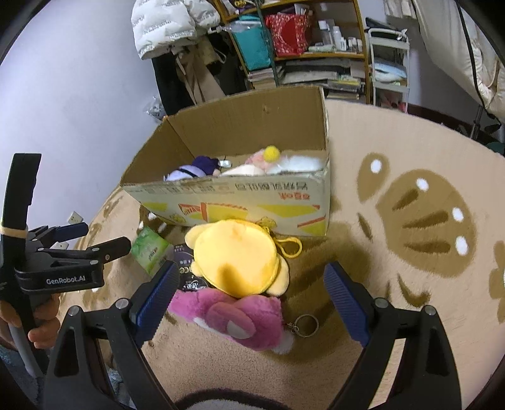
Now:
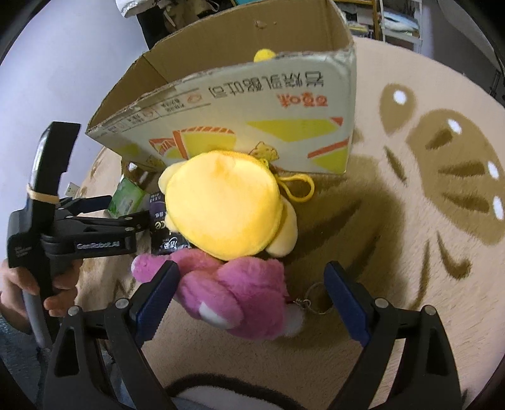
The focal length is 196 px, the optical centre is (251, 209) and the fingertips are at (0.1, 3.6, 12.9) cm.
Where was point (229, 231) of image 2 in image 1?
[241, 276]
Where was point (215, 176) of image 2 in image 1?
[232, 238]
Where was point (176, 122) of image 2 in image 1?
[206, 198]
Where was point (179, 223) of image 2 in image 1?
[206, 270]
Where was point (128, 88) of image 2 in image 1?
[154, 150]
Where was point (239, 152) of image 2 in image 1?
[248, 221]
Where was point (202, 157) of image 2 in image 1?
[222, 223]
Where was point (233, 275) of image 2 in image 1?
[248, 304]
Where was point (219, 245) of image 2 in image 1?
[233, 286]
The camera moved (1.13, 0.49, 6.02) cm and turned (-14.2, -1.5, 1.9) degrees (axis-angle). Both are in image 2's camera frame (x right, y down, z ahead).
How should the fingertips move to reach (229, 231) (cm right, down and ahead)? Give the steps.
In image 1: (241, 276)
Lens distortion: small
With the camera's turn undone = (241, 276) rotated by (14.2, 1.5, -1.9) degrees = (248, 225)
Parallax in x = 248 - 229 = 19 px
Pixels from centre = 248 - 251 = -3 px
Depth = (focal length * move right - pixels from centre * move ahead) / parallax = (196 * 1.13 - (-3) * 6.02) / 19 = (221.48 - (-18.06)) / 19 = 239.54 / 19 = 12.6 cm
Right of the camera = (x - centre x) * depth / focal length = (229 - 251) * 12.6 / 196 = -1.4 cm
Down from the camera = (y - centre y) * depth / focal length = (231 - 209) * 12.6 / 196 = 1.4 cm
From the fingertips = (right, down, depth) - fingertips = (-1.4, 1.4, 12.6) - (0.1, 3.6, 12.9) = (-1.5, -2.2, -0.3) cm
Would the fingertips close on that exact spot? no
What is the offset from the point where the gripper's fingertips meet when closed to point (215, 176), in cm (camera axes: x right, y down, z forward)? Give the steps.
In image 1: (232, 238)
Lens distortion: small
With the camera's turn undone = (232, 238) rotated by (14.2, 1.5, -1.9) degrees = (237, 190)
Parallax in x = 237 - 215 = 22 px
Pixels from centre = 237 - 251 = -14 px
Depth = (focal length * move right - pixels from centre * move ahead) / parallax = (196 * 1.13 - (-14) * 6.02) / 22 = (221.48 - (-84.28)) / 22 = 305.76 / 22 = 13.9 cm
Right of the camera ~ -2.7 cm
Down from the camera ~ -2.4 cm
From the fingertips = (right, down, depth) - fingertips = (-2.7, -2.4, 13.9) - (0.1, 3.6, 12.9) = (-2.8, -6.0, 1.0) cm
Would the fingertips close on that exact spot? no
